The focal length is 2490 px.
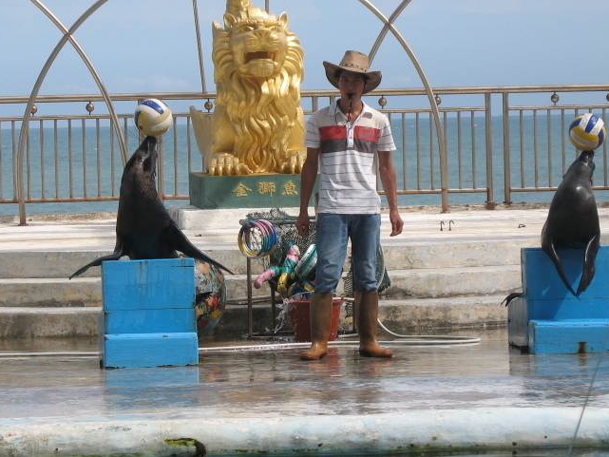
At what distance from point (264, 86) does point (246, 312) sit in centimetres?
616

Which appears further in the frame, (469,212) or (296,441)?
(469,212)

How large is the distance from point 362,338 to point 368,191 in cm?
94

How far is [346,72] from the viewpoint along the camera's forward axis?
15.0 meters

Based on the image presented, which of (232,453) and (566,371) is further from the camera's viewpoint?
(566,371)

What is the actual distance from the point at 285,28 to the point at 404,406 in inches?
525

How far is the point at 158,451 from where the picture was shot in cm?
1046

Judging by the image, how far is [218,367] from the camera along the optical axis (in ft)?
48.2

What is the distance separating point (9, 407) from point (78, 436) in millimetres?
1197

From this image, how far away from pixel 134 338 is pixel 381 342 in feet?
8.61

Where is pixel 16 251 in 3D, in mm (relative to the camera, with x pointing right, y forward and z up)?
(-2289, 19823, -181)

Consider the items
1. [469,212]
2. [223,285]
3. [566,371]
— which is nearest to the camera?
[566,371]

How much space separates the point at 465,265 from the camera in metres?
19.9

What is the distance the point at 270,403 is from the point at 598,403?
1.54 meters

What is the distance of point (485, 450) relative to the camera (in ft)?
35.0

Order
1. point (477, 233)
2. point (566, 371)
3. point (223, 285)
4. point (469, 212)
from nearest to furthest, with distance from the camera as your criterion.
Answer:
point (566, 371), point (223, 285), point (477, 233), point (469, 212)

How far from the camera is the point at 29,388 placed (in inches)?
510

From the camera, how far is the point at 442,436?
34.9ft

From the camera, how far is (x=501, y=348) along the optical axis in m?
16.2

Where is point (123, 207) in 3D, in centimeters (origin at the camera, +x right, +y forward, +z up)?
(-110, 1525, 13)

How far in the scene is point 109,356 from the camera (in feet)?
48.1

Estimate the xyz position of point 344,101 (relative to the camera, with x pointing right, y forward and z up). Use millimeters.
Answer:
(243, 15168, 775)

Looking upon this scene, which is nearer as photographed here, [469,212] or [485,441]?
[485,441]
